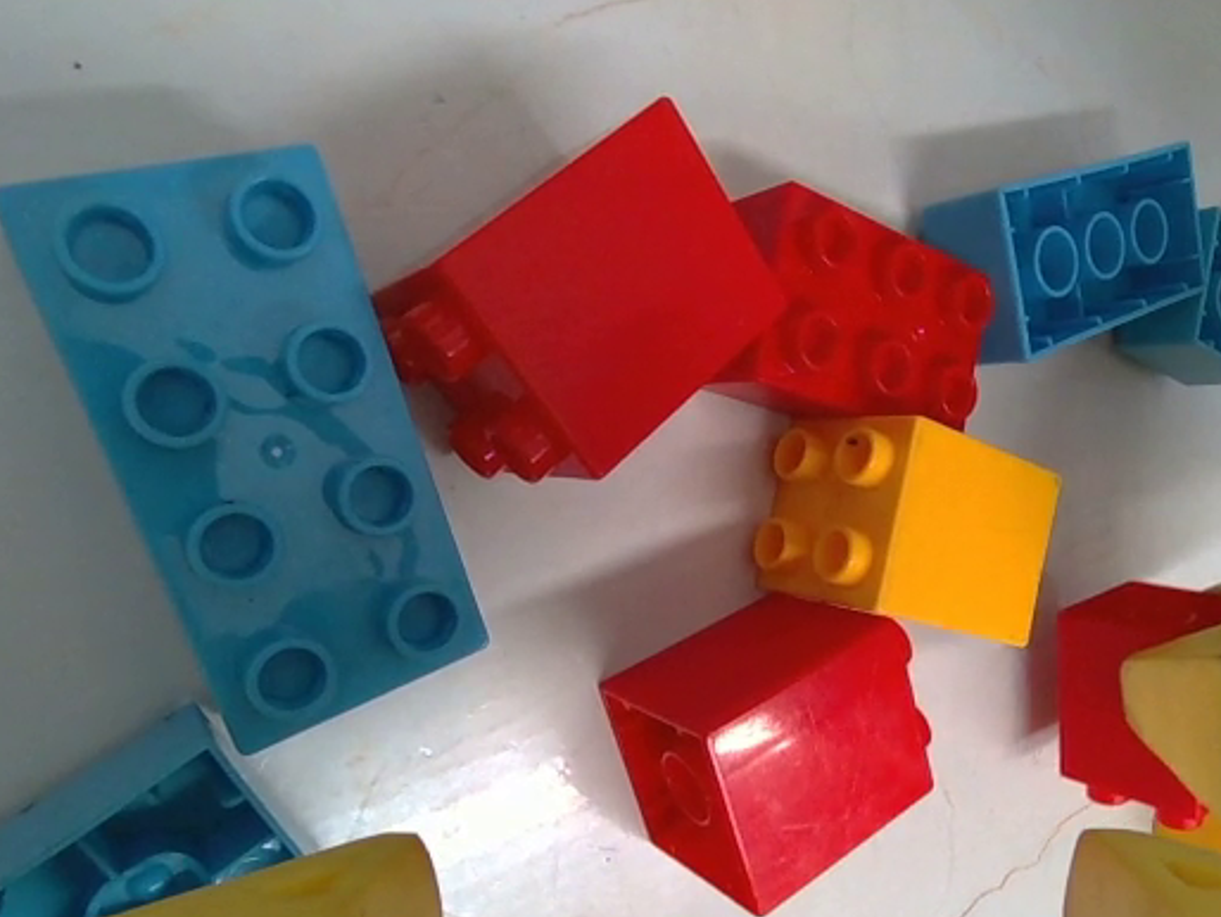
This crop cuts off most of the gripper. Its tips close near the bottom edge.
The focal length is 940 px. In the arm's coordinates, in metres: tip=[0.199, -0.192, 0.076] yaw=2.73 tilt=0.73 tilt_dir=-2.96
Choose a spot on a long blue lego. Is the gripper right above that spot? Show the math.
Long blue lego: pixel (236, 426)
Where the gripper would land: (508, 741)
Offset right in the image ≈ -0.039 m
Offset up in the image ≈ 0.046 m
Image right, in the arm's axes = (cos(yaw), sin(yaw)) = (cos(2.73), sin(2.73)) = (-0.916, 0.400)
Image up, in the arm's axes = (-sin(yaw), cos(yaw)) = (-0.400, -0.916)
Move = offset right × image right + offset up × image up = -0.039 × (-0.916, 0.400) + 0.046 × (-0.400, -0.916) = (0.017, -0.058) m
Target = tip + move = (0.199, -0.192) + (0.017, -0.058) = (0.216, -0.250) m
Length of the move = √(0.017² + (-0.058)²) = 0.060 m
Lined up (within 0.02 m)? 0.060 ≥ 0.02, so no
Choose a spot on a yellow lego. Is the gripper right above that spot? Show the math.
Yellow lego: pixel (915, 526)
Where the gripper would land: (508, 741)
Offset right in the image ≈ 0.054 m
Offset up in the image ≈ 0.032 m
Image right, in the arm's axes = (cos(yaw), sin(yaw)) = (cos(2.73), sin(2.73)) = (-0.916, 0.400)
Image up, in the arm's axes = (-sin(yaw), cos(yaw)) = (-0.400, -0.916)
Move = offset right × image right + offset up × image up = 0.054 × (-0.916, 0.400) + 0.032 × (-0.400, -0.916) = (-0.062, -0.008) m
Target = tip + move = (0.199, -0.192) + (-0.062, -0.008) = (0.137, -0.200) m
Length of the move = √((-0.062)² + (-0.008)²) = 0.063 m
Lined up (within 0.02 m)? 0.063 ≥ 0.02, so no
